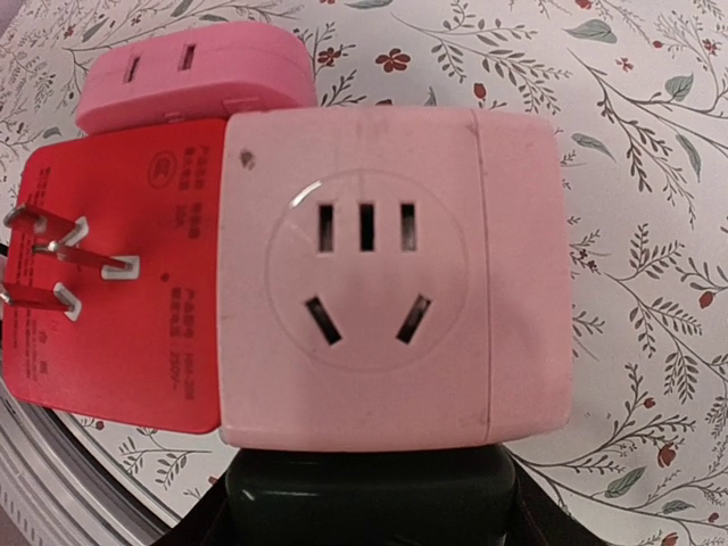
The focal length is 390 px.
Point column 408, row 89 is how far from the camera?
7.1 in
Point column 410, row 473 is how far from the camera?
2.4 in
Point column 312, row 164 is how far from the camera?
2.3 in
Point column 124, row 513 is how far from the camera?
7.0 in
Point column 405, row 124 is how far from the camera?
2.4 in
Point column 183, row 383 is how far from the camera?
2.4 in
